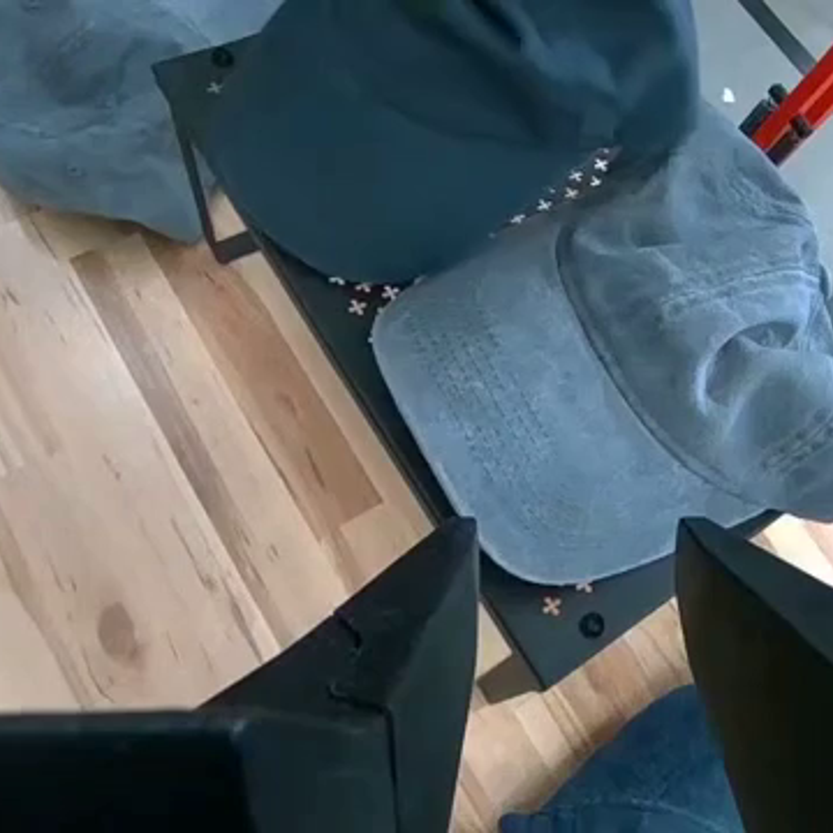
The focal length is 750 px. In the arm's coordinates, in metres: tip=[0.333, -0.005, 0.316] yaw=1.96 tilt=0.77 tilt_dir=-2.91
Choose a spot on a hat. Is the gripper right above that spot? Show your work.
Hat: pixel (628, 389)
Going straight down, the gripper lands at: (446, 683)
Offset right in the image ≈ 0.051 m
Offset up in the image ≈ 0.091 m
Image right, in the arm's axes = (cos(yaw), sin(yaw)) = (cos(1.96), sin(1.96)) = (-0.379, 0.925)
Image up, in the arm's axes = (-sin(yaw), cos(yaw)) = (-0.925, -0.379)
Move = offset right × image right + offset up × image up = 0.051 × (-0.379, 0.925) + 0.091 × (-0.925, -0.379) = (-0.104, 0.013) m
New position = tip + move = (0.333, -0.005) + (-0.104, 0.013) = (0.229, 0.008) m
Length of the move = √((-0.104)² + 0.013²) = 0.105 m
Lined up (within 0.02 m)? 0.105 ≥ 0.02, so no
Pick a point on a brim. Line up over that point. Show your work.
Brim: pixel (556, 470)
Going straight down, the gripper lands at: (446, 683)
Offset right in the image ≈ 0.025 m
Offset up in the image ≈ 0.060 m
Image right, in the arm's axes = (cos(yaw), sin(yaw)) = (cos(1.96), sin(1.96)) = (-0.379, 0.925)
Image up, in the arm's axes = (-sin(yaw), cos(yaw)) = (-0.925, -0.379)
Move = offset right × image right + offset up × image up = 0.025 × (-0.379, 0.925) + 0.060 × (-0.925, -0.379) = (-0.065, 0.000) m
New position = tip + move = (0.333, -0.005) + (-0.065, 0.000) = (0.268, -0.005) m
Length of the move = √((-0.065)² + 0.000²) = 0.065 m
Already lined up (within 0.02 m)? 0.065 ≥ 0.02, so no
